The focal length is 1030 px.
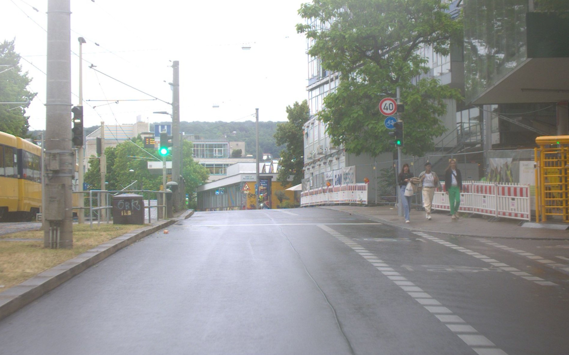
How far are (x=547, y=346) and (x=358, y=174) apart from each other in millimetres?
43615

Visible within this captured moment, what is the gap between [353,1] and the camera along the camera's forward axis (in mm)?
48174

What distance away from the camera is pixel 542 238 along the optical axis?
932 inches

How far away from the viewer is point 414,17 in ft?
156

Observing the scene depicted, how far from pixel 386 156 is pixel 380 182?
1.42 metres

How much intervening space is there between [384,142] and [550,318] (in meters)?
38.0

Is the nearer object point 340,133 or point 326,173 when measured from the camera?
point 340,133

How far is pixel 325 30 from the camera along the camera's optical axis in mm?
50235

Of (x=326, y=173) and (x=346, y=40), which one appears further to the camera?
(x=326, y=173)

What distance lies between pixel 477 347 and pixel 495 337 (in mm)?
695

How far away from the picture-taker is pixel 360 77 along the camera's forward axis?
53495mm

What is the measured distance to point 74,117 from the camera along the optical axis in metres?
17.6

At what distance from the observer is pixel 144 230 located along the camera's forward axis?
75.9 ft

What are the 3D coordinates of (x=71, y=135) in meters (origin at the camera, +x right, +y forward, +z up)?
(-3.61, 17.53, 0.71)

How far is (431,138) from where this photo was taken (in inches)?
1914

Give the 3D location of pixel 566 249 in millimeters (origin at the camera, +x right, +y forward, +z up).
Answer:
(5696, 20877, -1438)

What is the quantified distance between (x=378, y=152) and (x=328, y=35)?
24.9 ft

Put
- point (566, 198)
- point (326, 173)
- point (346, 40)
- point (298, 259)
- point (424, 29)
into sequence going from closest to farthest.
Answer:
point (298, 259) → point (566, 198) → point (424, 29) → point (346, 40) → point (326, 173)

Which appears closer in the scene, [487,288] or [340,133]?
[487,288]

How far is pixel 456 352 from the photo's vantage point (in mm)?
8759

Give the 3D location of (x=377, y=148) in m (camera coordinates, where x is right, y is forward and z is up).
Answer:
(4.63, 51.24, 1.41)

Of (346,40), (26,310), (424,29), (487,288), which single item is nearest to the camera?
(26,310)

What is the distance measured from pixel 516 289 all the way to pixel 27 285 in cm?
638
